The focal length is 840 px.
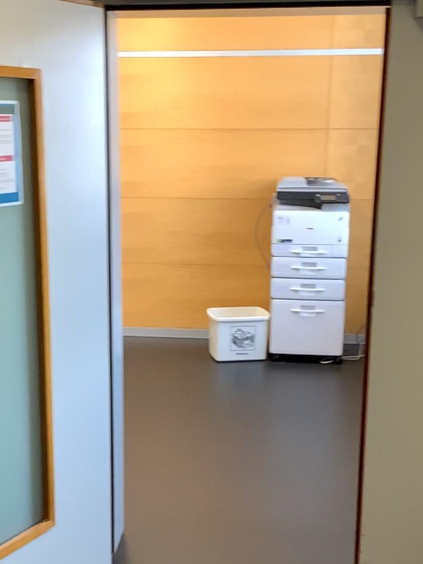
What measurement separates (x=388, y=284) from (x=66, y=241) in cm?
110

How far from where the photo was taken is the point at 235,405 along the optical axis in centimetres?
492

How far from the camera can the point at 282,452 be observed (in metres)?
4.22

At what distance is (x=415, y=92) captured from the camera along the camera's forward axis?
9.07 ft

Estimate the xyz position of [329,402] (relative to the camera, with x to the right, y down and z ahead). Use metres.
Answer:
(0.69, 0.71, 4.99)

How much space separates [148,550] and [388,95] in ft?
6.20

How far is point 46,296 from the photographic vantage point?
2.61 metres

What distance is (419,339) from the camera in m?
2.92

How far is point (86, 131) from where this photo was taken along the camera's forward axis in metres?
2.71

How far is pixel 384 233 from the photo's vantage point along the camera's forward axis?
9.41 ft

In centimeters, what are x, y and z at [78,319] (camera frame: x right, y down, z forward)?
(-45, 13, 279)

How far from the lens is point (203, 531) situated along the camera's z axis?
11.1 ft

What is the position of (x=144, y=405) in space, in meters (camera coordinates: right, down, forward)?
(-0.39, 0.72, 4.85)

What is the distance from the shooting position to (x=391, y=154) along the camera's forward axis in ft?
9.20
